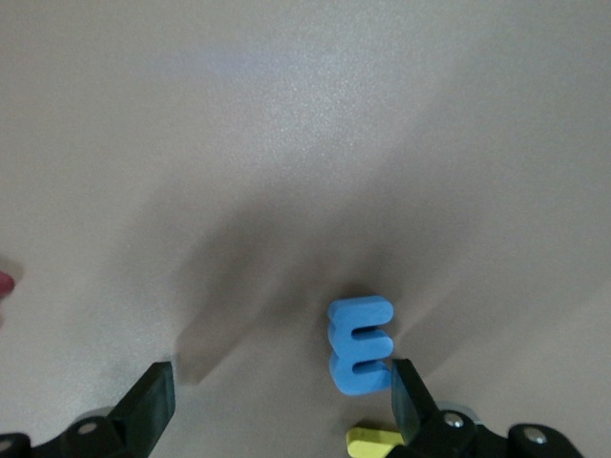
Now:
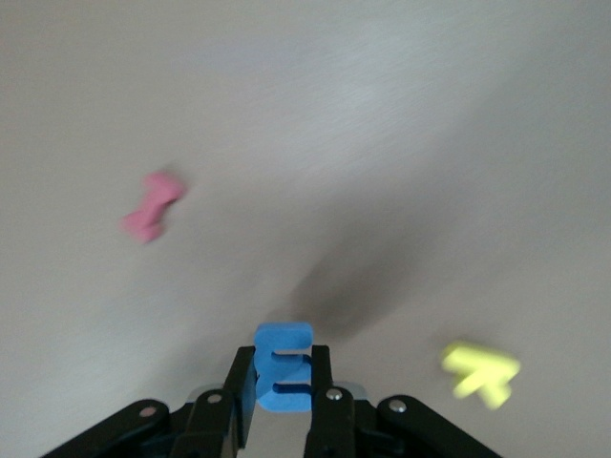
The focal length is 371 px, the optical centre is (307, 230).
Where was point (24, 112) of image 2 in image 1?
out of view
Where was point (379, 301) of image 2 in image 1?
[295, 366]
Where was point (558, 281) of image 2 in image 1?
[493, 322]
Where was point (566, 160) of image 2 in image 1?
[484, 187]
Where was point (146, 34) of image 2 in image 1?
out of view
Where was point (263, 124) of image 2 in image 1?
[134, 182]
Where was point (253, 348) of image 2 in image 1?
on the gripper
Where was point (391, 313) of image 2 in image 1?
[311, 378]
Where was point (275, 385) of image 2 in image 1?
moved
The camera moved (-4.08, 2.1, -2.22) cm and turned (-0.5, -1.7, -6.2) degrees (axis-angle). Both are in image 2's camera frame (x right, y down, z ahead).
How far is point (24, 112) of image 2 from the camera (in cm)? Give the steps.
Same point in image 1: out of view, so can't triangulate
Depth ≈ 17.2 cm
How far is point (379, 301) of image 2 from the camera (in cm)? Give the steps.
Same point in image 1: (295, 366)
Lens distortion: small
Corrected for the turn = (295, 366) rotated by (0.5, 1.7, 6.2) degrees = (292, 361)
Disparity in x = 292 - 379 = -87 px
Pixels from centre = 292 - 307 = -15 px
Depth = (focal length · move right - pixels from centre · move ahead) / disparity = (371 · (-4.08) - (-15) · (-2.22)) / (-87) = (-1513.68 - 33.3) / (-87) = -1546.98 / (-87) = 17.8 cm
